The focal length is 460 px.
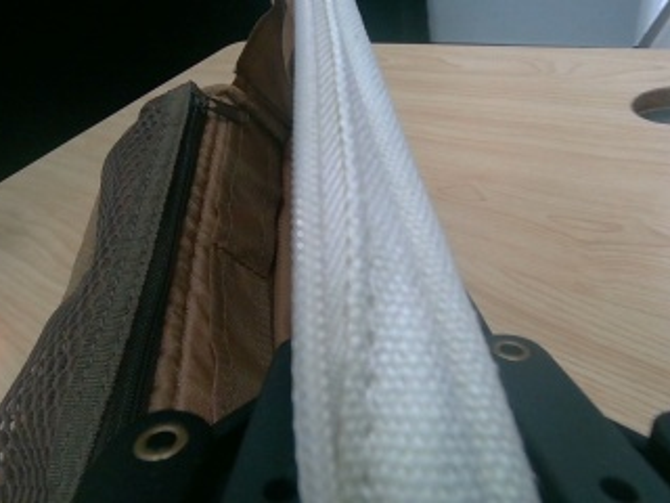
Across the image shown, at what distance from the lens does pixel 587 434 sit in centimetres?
5.7

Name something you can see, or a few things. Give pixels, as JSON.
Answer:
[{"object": "brown pouch", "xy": [174, 273]}]

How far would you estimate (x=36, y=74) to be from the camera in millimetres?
570

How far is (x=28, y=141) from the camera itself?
22.18 inches

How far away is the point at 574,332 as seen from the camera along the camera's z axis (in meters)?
0.194

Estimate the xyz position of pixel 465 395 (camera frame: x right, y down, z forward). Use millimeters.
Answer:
(18, 20, 62)

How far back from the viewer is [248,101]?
7.96 inches

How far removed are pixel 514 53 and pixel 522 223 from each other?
0.231 metres

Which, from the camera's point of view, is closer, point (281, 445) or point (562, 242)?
point (281, 445)

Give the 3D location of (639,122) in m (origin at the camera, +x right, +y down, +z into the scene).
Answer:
(0.196, -0.083, 0.286)

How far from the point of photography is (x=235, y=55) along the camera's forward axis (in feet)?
2.002

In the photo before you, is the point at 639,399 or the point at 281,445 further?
the point at 639,399

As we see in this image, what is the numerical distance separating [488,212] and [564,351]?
97 mm

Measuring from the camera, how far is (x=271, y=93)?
0.203 metres

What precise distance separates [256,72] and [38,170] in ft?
1.331

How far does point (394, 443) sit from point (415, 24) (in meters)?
1.925

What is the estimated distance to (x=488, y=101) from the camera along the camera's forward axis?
1.155ft

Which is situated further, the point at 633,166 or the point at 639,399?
the point at 633,166
